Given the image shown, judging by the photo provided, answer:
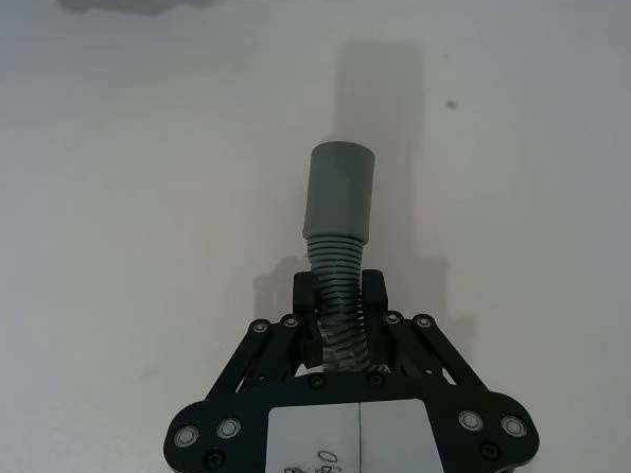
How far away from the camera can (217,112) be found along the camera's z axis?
196mm

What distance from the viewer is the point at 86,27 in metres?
0.204

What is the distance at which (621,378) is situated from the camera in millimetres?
184

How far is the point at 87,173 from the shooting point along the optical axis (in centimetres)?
19.6

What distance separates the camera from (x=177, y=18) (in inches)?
8.05

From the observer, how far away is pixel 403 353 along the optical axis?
0.454 feet

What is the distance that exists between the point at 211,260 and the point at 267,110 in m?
0.075

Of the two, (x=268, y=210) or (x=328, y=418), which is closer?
(x=328, y=418)

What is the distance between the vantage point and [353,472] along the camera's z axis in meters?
0.088

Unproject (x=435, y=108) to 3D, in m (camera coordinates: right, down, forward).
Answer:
(0.057, -0.061, 0.197)

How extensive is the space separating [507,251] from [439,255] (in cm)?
3.2

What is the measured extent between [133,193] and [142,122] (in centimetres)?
3.4

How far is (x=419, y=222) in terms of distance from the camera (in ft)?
0.630

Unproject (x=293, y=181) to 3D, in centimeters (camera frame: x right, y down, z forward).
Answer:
(-1.0, -2.5, 19.5)

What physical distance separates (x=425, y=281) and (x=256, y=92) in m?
0.119

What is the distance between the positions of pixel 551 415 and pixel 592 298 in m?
0.056

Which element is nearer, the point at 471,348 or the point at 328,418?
the point at 328,418

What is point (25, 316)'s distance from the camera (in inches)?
7.35

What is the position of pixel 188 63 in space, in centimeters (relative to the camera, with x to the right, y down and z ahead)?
(-6.1, -8.3, 20.1)

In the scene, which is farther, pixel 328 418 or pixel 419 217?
pixel 419 217

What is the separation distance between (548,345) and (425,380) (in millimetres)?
105
